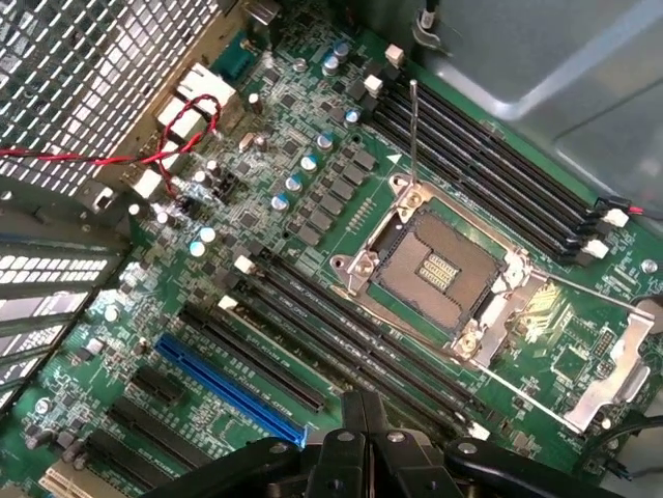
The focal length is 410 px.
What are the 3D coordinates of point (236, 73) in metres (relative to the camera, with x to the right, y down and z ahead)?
(-0.051, -0.098, 0.220)

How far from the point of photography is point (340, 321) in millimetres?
223

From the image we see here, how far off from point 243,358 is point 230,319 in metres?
0.024

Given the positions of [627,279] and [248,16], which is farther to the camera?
[627,279]

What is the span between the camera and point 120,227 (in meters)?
0.220

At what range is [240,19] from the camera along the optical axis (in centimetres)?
20.8

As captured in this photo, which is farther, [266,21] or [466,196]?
[466,196]

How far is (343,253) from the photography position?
0.225 metres

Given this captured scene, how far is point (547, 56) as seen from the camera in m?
0.177

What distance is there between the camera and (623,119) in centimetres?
17.9

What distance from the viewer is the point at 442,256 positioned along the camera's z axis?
0.226m

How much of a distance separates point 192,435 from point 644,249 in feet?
0.904

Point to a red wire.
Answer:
(155, 156)

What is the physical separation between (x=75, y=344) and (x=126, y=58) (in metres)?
0.149

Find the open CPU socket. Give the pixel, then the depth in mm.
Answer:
(436, 265), 227 mm

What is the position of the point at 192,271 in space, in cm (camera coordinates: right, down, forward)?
(-7.5, 0.9, 22.1)

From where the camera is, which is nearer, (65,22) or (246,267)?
(65,22)

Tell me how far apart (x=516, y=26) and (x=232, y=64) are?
0.140m

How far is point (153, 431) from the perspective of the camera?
0.212 metres
